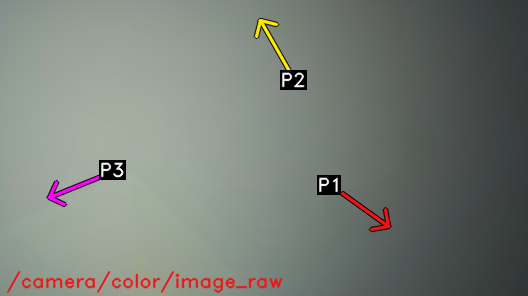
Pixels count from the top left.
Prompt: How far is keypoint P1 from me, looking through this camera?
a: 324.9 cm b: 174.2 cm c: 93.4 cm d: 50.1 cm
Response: d

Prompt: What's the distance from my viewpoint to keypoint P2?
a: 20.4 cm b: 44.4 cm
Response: b

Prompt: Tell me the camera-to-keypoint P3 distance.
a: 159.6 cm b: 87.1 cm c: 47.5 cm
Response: c

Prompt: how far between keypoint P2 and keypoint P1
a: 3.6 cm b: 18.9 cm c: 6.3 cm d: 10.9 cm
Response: b

